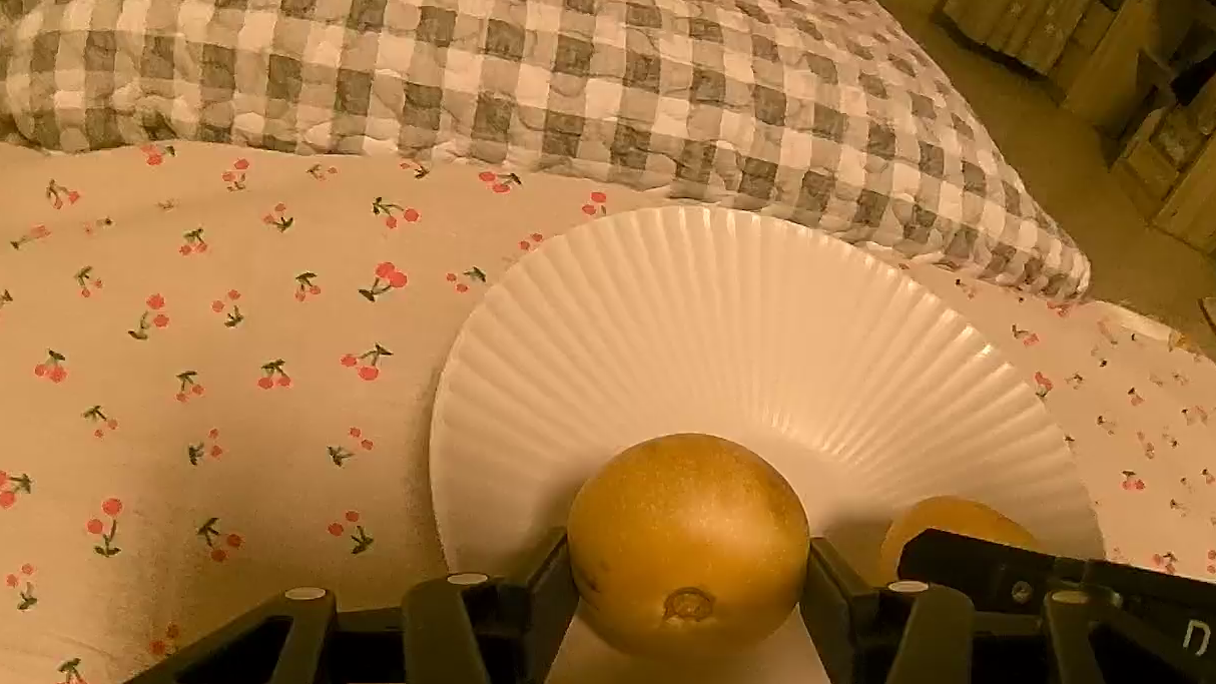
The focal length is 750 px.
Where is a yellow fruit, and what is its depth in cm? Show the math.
Position in the image: (689, 545)
Edge pixels: (669, 434), (711, 660)
Size in pixels = √((711 - 669)² + (660 - 434)²) = 230 px
Physical size ≈ 4.4 cm
Depth = focal length · physical size / size in pixels = 750 · 4.4 / 230 = 14.3 cm
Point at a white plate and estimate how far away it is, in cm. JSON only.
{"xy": [710, 314], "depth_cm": 25.3}
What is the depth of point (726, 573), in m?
0.13
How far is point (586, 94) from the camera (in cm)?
30.0
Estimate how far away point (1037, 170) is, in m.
1.59
